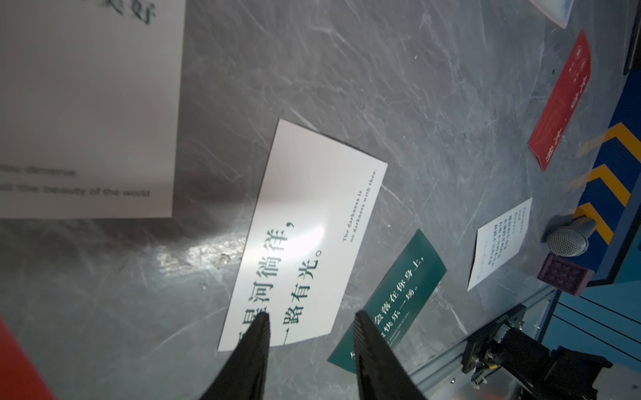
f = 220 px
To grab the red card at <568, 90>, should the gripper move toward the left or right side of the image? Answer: right
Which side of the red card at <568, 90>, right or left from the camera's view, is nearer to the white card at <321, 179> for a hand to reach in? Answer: left
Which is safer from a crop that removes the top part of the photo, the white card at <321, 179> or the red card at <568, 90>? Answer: the white card
